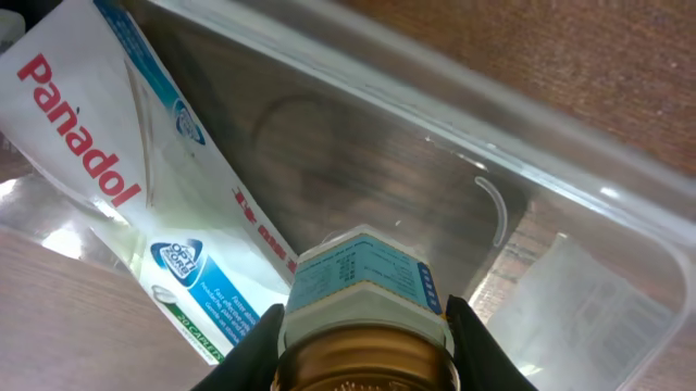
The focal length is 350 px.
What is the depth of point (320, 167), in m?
0.142
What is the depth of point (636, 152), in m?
0.136
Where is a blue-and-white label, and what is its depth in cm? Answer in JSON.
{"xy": [363, 260], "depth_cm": 8.9}
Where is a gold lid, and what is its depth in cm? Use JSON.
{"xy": [373, 357], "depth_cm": 6.8}
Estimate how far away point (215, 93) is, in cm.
13.5
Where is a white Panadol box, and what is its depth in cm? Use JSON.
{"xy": [100, 121], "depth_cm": 10.4}
